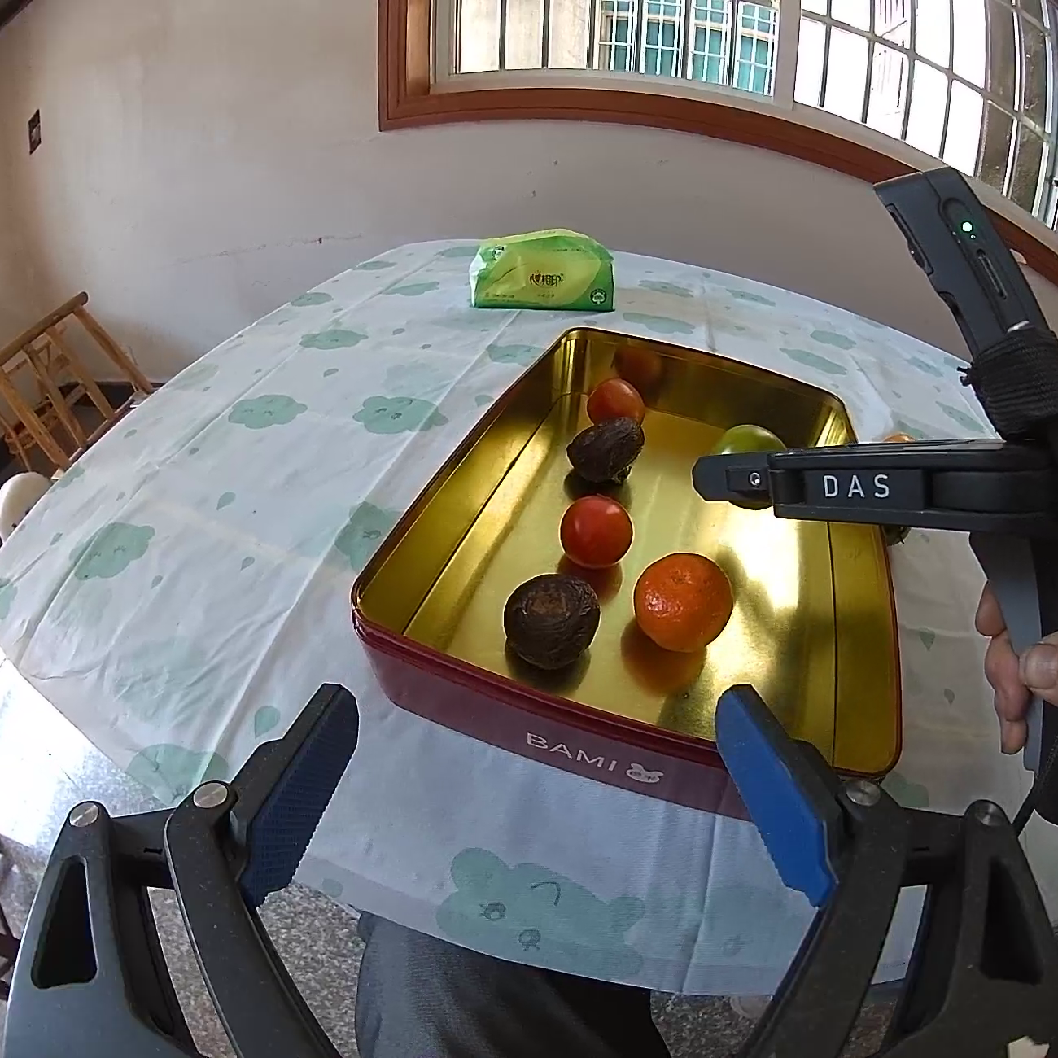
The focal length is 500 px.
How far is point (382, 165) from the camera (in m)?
0.767
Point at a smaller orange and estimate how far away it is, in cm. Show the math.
Location: (683, 592)
Endpoints: (648, 567), (717, 635)
Apparent size = sqrt((717 - 648)^2 + (635 - 567)^2) = 97 px
True size: about 3.6 cm
Distance = focal length * true size / apparent size = 500 * 3.6 / 97 = 18.6 cm
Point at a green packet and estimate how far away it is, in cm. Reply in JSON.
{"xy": [538, 269], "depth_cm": 41.2}
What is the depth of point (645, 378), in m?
0.296
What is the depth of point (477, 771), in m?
0.158
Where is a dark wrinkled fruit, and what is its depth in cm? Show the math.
Location: (551, 615)
Endpoints: (551, 574), (551, 669)
Apparent size = 669 - 574 = 95 px
True size: about 3.5 cm
Distance = focal length * true size / apparent size = 500 * 3.5 / 95 = 18.4 cm
